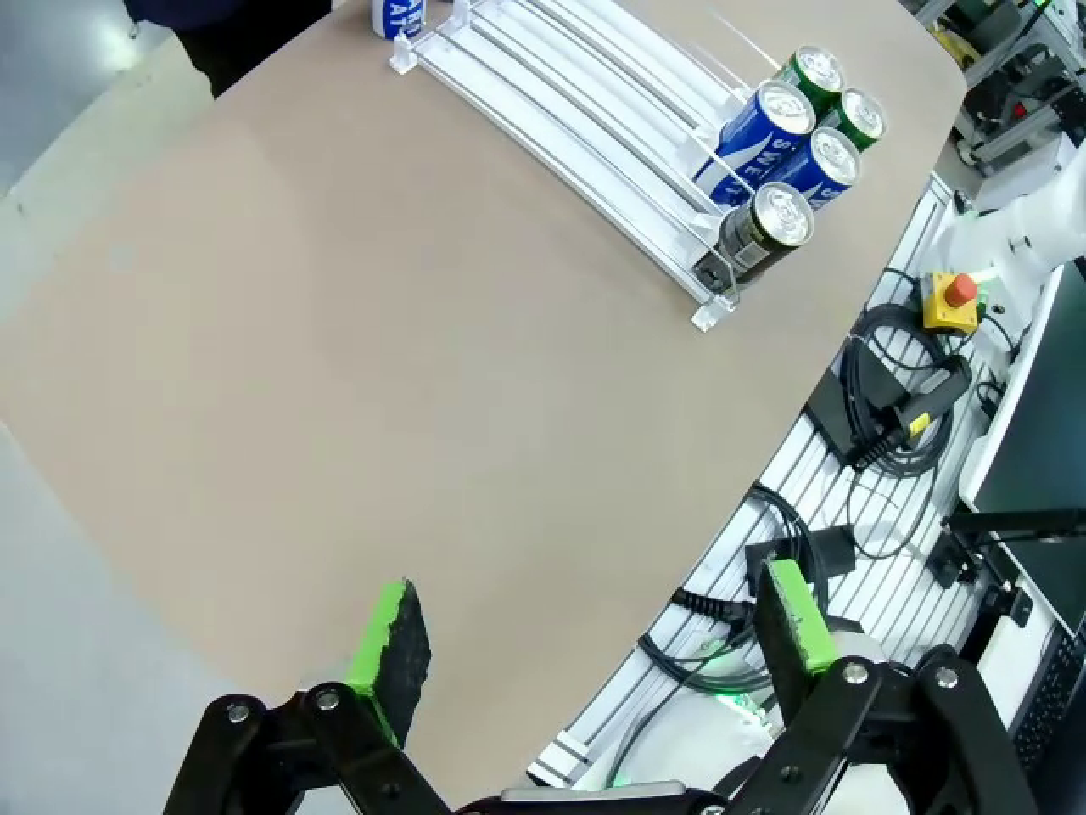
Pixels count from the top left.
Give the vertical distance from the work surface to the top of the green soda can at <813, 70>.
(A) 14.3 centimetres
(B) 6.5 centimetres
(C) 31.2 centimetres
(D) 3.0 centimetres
A
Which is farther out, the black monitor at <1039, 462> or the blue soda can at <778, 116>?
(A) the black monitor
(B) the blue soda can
A
